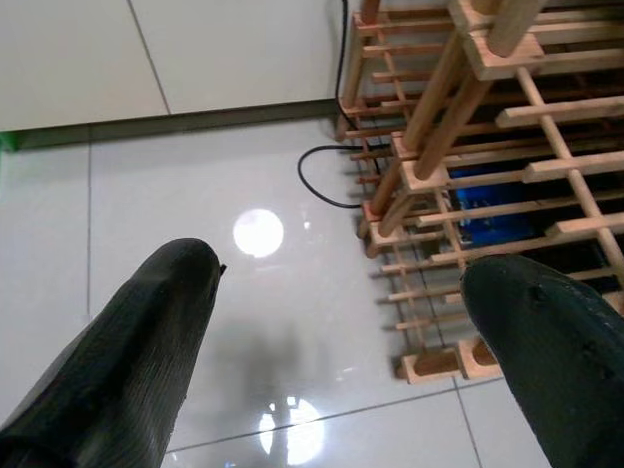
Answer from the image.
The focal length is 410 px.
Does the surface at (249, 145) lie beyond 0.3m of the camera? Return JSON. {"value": true}
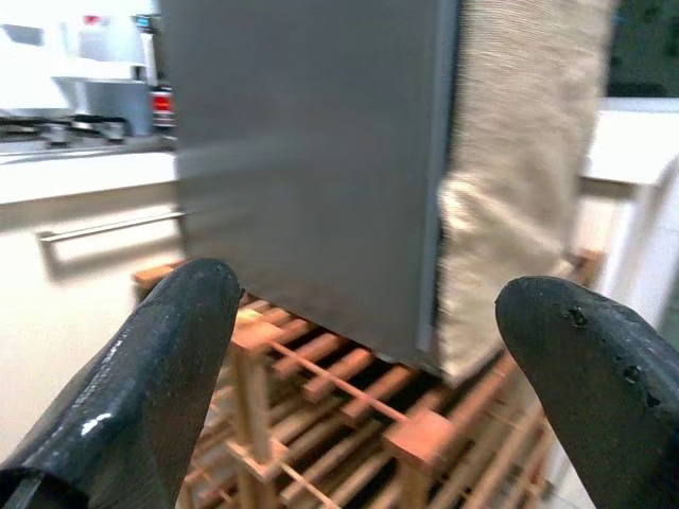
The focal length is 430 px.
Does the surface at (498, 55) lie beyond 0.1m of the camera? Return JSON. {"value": true}
